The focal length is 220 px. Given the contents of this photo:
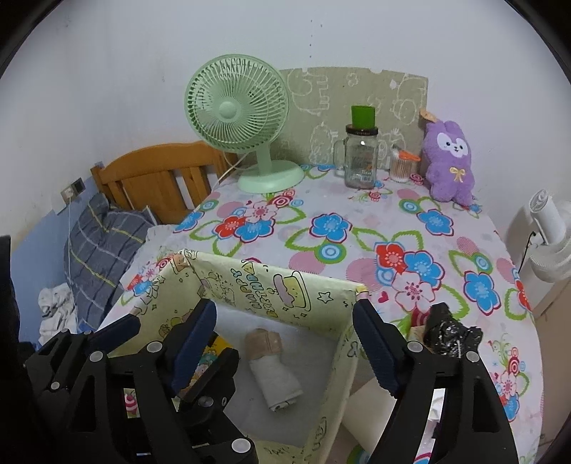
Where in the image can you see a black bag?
(451, 334)

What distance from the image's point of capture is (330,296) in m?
0.18

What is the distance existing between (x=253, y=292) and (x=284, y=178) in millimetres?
357

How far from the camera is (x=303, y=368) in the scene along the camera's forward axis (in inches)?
7.91

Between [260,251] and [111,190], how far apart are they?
3.657 feet

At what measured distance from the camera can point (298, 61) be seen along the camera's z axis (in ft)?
1.37

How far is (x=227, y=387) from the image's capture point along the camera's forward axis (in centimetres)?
9.1

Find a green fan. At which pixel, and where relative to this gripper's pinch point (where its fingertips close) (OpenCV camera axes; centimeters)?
[237,114], offset (-8.6, -27.6, 22.0)

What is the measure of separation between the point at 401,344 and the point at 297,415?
0.16 m

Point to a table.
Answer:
[357,228]

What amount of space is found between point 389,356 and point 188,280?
0.22 meters

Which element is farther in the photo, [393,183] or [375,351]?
[393,183]

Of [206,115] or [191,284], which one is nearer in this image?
[191,284]

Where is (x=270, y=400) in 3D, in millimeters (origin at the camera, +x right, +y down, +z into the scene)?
(-12, 140, 162)

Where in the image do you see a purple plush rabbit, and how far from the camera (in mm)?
(450, 164), 367 mm

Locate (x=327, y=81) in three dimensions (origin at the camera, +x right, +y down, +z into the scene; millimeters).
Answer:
(112, -416, 441)

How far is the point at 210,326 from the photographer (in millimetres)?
102

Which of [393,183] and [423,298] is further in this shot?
[393,183]

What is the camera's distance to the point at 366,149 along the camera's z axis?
1.328 ft

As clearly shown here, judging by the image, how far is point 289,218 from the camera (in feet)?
1.36

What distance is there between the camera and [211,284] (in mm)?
240
